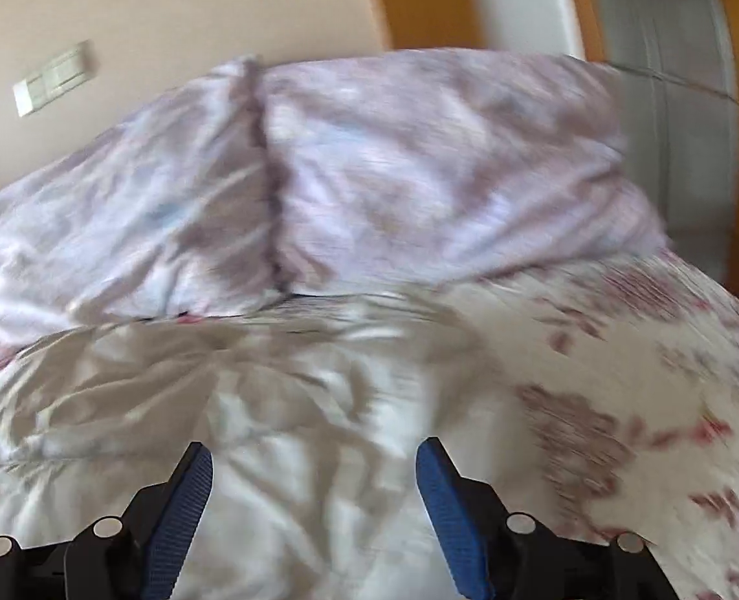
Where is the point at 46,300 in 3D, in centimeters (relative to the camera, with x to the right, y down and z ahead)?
(-50.5, -1.5, 47.8)

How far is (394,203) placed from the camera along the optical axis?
1.555ft

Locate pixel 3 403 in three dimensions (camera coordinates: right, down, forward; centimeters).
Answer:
(-26.9, 6.9, 19.3)

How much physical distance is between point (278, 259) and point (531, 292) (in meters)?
0.315

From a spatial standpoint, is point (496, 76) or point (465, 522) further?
point (496, 76)

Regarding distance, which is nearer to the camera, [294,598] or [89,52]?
[294,598]

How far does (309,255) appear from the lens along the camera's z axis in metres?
0.496

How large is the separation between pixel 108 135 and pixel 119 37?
0.642ft

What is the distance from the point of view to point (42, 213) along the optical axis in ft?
1.572

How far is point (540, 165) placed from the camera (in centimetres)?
45.6

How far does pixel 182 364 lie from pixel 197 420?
0.129 feet

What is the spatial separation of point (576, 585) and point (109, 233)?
0.621 meters

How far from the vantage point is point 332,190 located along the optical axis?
481mm

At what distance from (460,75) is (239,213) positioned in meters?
0.349

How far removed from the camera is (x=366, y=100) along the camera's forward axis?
0.473 metres

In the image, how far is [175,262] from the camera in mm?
467

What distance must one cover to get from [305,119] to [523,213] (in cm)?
29.4

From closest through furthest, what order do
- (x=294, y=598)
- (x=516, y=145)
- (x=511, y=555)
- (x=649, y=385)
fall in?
(x=511, y=555), (x=294, y=598), (x=649, y=385), (x=516, y=145)

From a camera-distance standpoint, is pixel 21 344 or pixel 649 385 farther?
pixel 21 344

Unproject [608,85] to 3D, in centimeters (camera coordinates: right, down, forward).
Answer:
(39.0, -34.9, 48.2)

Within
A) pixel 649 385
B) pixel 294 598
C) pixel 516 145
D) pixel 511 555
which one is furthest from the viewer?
pixel 516 145

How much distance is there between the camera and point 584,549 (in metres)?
0.064

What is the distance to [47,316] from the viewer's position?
0.472 metres
